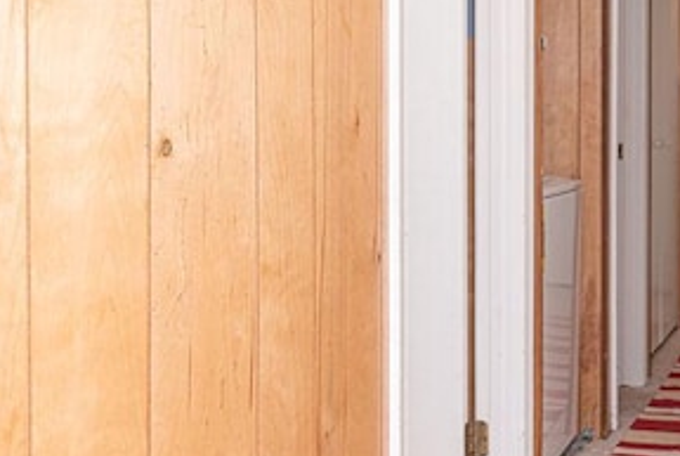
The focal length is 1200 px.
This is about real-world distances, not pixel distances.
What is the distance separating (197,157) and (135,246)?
0.45ft

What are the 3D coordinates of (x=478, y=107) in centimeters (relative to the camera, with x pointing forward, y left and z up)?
(270, -31, 27)

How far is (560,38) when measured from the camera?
3.49 m

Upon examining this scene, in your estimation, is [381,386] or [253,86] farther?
[381,386]

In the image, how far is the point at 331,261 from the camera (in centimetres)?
160

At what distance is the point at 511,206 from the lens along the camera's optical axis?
2.72m

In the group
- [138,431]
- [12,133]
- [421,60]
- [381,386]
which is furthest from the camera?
[421,60]

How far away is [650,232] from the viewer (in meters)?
4.70

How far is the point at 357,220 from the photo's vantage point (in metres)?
1.68

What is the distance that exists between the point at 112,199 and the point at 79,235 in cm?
6

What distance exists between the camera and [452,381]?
2.76m

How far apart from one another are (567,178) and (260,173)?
2278 mm

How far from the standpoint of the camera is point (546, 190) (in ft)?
10.3

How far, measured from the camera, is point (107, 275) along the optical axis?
1120 mm

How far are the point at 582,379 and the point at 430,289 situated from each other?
3.86 feet

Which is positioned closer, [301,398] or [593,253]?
[301,398]

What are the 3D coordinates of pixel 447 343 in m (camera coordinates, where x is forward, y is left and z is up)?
(2.74, -0.25, -0.26)

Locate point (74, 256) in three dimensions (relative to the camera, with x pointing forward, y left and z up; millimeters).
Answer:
(1075, 227, -23)

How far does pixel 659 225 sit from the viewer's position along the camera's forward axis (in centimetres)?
508

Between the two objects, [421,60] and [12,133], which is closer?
[12,133]

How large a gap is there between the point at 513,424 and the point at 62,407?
1.85 meters

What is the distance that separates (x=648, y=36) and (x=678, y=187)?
132cm

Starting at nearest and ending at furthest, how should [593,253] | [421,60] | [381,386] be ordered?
[381,386], [421,60], [593,253]
